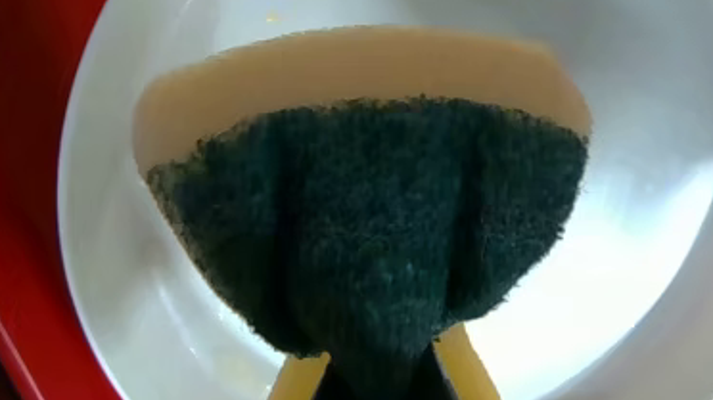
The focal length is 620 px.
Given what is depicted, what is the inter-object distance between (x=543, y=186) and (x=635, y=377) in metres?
0.14

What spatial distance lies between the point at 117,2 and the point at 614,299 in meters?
0.15

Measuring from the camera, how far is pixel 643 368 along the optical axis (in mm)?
183

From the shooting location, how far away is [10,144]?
0.14 metres

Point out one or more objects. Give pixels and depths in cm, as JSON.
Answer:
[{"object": "sponge", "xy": [372, 198], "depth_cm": 7.4}]

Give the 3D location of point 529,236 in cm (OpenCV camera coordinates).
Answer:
(2.2, 0.4, 7.8)

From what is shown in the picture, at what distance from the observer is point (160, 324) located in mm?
159

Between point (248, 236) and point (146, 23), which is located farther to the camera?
point (146, 23)

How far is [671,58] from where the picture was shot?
15.5cm

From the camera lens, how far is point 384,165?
73mm

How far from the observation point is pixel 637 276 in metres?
0.18

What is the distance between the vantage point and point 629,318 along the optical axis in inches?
7.25

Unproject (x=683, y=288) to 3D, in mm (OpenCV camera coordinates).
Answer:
(97, 26, 181)

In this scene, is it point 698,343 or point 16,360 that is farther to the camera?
point 698,343

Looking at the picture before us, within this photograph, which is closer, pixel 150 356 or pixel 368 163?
pixel 368 163

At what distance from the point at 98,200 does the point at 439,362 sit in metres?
0.09

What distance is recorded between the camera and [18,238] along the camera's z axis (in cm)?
14.4
